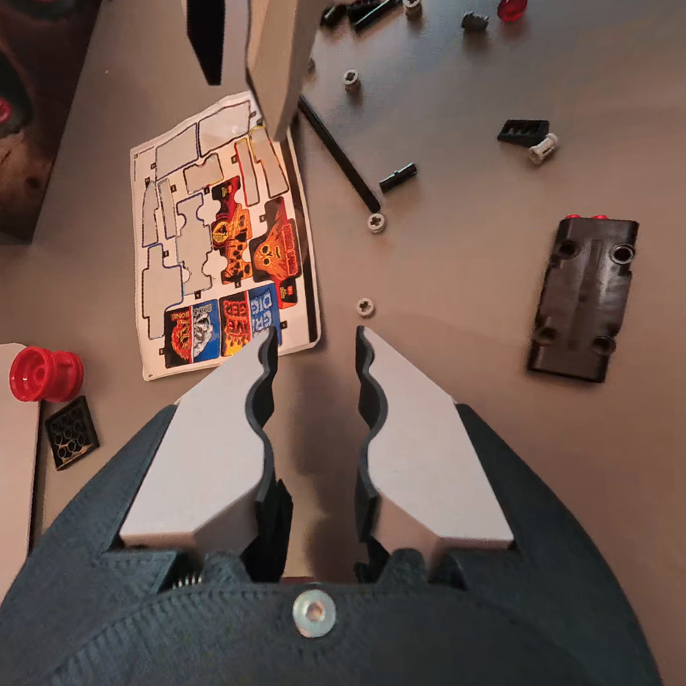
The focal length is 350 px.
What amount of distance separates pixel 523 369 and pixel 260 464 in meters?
0.108

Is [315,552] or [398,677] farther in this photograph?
[315,552]

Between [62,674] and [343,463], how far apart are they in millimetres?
116

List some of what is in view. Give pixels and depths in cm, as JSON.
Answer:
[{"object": "square black plate", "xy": [72, 430], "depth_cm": 18.6}, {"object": "small grey bush", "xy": [365, 307], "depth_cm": 15.9}, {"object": "red wheel hub", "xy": [44, 374], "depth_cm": 18.8}, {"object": "black axle", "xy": [339, 155], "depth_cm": 17.1}, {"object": "black pin", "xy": [397, 176], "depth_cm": 16.0}, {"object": "sticker sheet", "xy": [216, 241], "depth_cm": 18.5}]

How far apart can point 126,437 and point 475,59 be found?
0.246 m

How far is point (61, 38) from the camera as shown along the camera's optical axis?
227mm

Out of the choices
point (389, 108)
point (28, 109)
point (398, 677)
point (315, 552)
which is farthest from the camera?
point (28, 109)

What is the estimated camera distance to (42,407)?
0.654 ft

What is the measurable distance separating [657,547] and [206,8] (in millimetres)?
252

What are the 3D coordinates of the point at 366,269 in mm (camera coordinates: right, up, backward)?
(9, 31, -162)

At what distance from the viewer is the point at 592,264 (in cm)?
13.3

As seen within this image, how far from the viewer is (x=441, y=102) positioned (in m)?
0.167

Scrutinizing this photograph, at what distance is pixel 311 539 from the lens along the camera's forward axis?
0.473 feet

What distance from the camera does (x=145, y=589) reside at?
50mm

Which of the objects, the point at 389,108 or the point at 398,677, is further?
the point at 389,108

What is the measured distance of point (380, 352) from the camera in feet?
0.383

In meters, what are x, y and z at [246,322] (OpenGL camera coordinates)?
(-0.049, 0.009, -0.172)

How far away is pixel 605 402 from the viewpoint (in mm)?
129
